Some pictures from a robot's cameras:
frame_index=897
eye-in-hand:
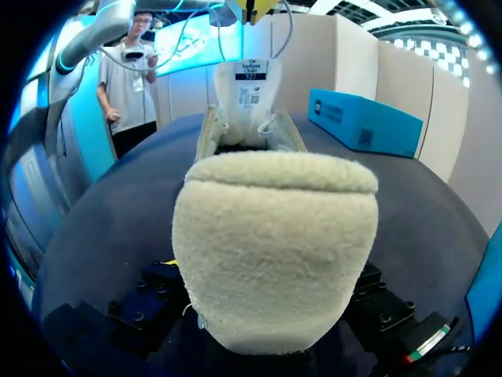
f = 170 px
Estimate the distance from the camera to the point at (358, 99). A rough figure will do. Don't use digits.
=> eleven inches
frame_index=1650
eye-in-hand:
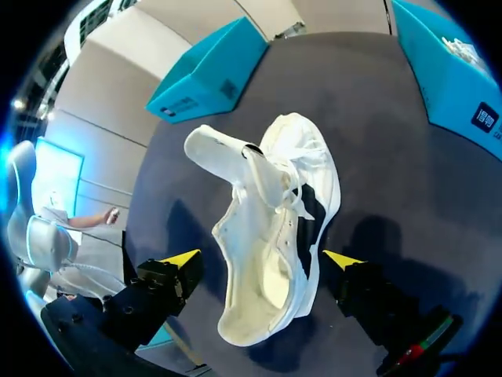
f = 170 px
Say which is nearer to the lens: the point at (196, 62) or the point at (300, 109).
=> the point at (300, 109)
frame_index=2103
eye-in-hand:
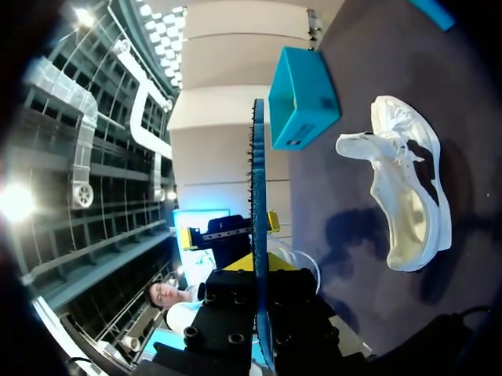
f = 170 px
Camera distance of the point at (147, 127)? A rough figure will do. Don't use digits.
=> one hundred ninety inches
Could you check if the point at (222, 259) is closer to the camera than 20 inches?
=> yep
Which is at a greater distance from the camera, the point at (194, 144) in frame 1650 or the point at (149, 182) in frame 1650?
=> the point at (149, 182) in frame 1650
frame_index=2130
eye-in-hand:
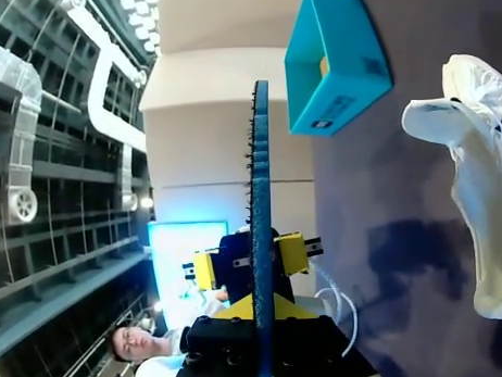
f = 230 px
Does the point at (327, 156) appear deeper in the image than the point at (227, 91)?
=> nope
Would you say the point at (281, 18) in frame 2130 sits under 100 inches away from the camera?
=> yep
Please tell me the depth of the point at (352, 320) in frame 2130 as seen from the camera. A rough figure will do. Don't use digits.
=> twenty-one inches
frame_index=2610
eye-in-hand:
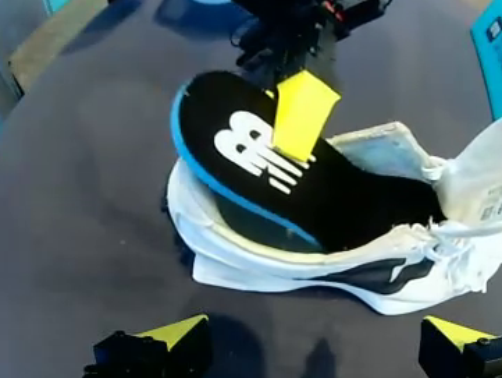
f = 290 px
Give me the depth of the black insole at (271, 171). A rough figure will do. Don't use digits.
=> five inches
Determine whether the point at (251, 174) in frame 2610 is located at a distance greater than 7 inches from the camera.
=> nope
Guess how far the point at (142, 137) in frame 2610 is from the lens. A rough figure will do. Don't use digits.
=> eleven inches
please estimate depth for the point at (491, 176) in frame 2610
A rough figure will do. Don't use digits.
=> five inches
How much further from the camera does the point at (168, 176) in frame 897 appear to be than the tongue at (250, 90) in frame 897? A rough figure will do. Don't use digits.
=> five inches
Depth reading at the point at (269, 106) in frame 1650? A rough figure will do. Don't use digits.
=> twelve inches
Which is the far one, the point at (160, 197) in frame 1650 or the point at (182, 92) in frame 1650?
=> the point at (160, 197) in frame 1650
